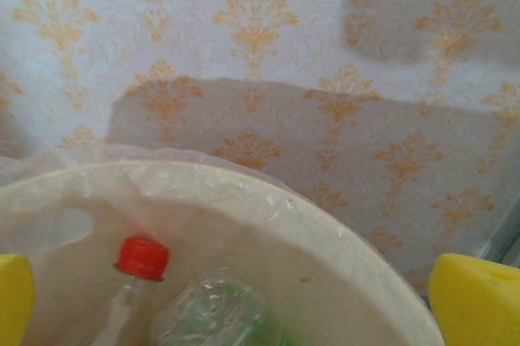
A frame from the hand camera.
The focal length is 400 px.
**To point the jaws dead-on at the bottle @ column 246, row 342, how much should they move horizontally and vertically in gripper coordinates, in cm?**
It's 0.8 centimetres right and 13.3 centimetres down.

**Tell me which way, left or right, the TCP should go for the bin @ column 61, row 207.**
Left.

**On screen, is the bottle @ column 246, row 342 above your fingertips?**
No.

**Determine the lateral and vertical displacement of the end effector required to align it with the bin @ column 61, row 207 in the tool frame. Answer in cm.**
The gripper should go 9.6 centimetres left and 6.7 centimetres down.

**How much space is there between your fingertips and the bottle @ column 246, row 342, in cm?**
approx 15.3 centimetres

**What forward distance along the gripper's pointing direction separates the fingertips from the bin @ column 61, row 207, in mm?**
That'd be 111 millimetres.

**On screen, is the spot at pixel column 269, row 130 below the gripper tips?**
No.

